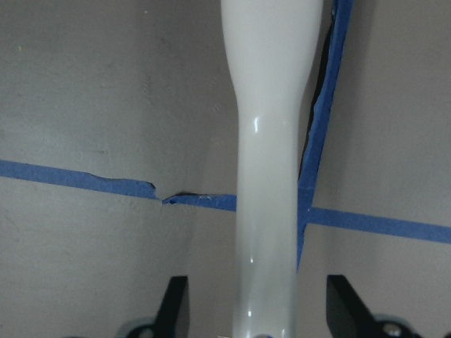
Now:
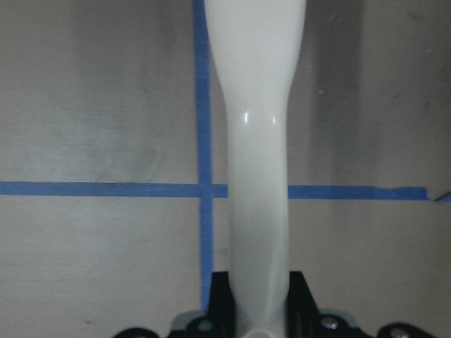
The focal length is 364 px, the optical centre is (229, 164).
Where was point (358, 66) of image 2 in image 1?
[62, 22]
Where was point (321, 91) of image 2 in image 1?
[20, 47]
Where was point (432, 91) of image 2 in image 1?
[152, 64]
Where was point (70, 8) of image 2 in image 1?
out of view
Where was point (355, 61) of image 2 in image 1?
[58, 15]
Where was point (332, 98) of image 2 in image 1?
[34, 58]
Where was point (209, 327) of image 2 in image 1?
on the gripper
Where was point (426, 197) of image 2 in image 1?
[153, 195]
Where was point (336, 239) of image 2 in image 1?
[51, 230]
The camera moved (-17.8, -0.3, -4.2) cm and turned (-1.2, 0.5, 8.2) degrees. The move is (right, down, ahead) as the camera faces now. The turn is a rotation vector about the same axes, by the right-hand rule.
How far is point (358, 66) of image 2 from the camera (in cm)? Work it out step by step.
Match in image 1: (62, 22)
Lens distortion: small
With the camera's turn undone = (62, 22) rotated by (1.2, -0.5, -8.2) degrees = (37, 38)
Shift in x = 37 − 358 = -321 px
Pixels from centre = 37 − 229 = -192 px
Depth = (focal length × move right − pixels from centre × move ahead) / shift = (364 × (-17.8) − (-192) × (-4.2)) / (-321) = (-6479.2 − 806.4) / (-321) = -7285.6 / (-321) = 22.7 cm
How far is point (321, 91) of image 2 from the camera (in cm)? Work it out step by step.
Match in image 1: (20, 47)
Lens distortion: small
With the camera's turn undone = (20, 47) rotated by (1.2, -0.5, -8.2) degrees = (-1, 70)
Shift in x = -1 − 321 = -322 px
Pixels from centre = -1 − 229 = -230 px
Depth = (focal length × move right − pixels from centre × move ahead) / shift = (364 × (-17.8) − (-230) × (-4.2)) / (-322) = (-6479.2 − 966) / (-322) = -7445.2 / (-322) = 23.1 cm
